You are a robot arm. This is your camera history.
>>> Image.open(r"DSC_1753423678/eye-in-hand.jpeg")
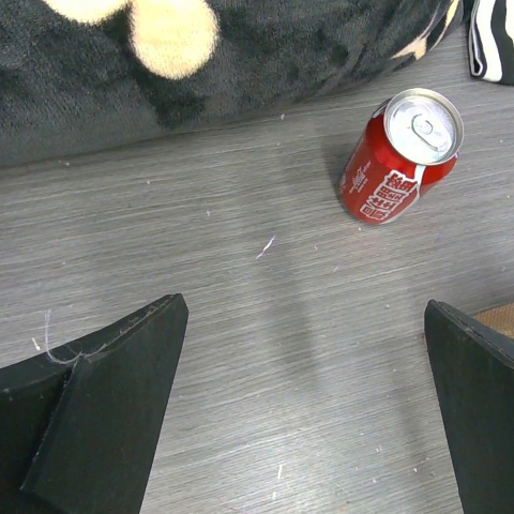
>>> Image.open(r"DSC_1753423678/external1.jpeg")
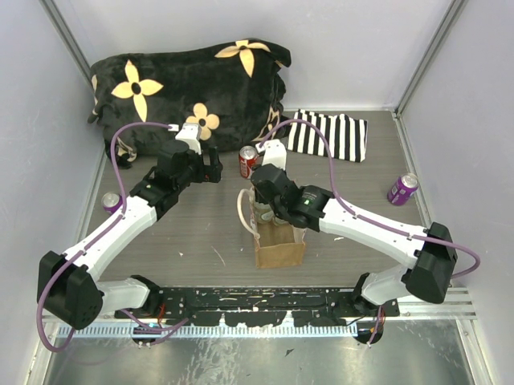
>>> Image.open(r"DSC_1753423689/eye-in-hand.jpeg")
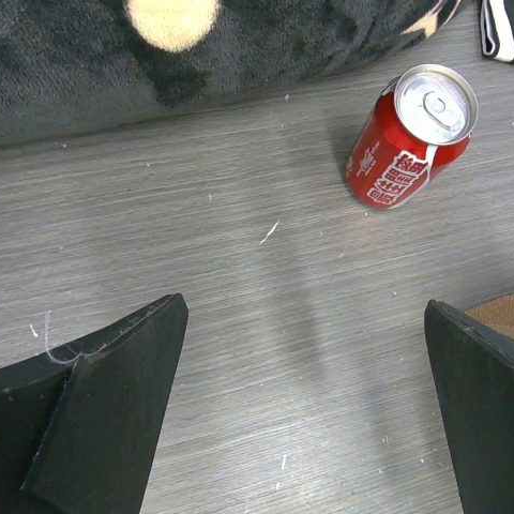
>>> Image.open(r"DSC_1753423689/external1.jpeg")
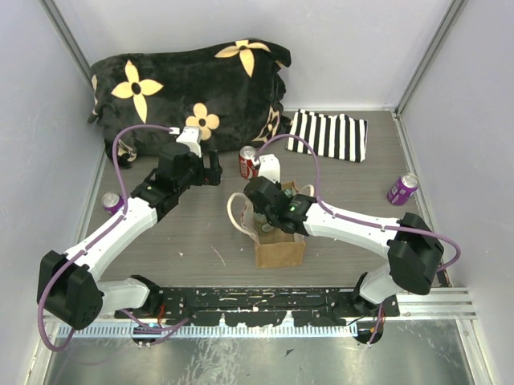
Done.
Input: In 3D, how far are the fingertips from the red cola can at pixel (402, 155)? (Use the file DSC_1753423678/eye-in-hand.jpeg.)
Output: 15.0 centimeters
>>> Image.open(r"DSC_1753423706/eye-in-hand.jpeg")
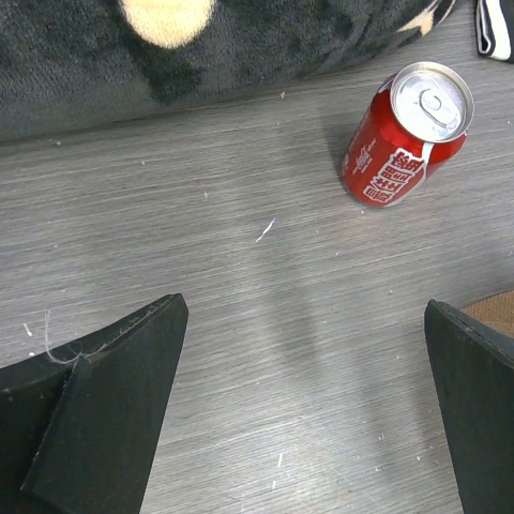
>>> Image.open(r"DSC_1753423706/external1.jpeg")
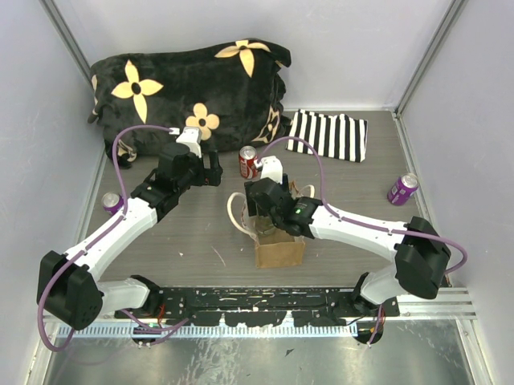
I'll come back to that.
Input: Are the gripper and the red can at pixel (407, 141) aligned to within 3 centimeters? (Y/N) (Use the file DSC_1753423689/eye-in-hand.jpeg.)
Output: N
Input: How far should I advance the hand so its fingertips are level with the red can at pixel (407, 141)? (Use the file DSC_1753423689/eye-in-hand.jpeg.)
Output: 13.4 centimeters
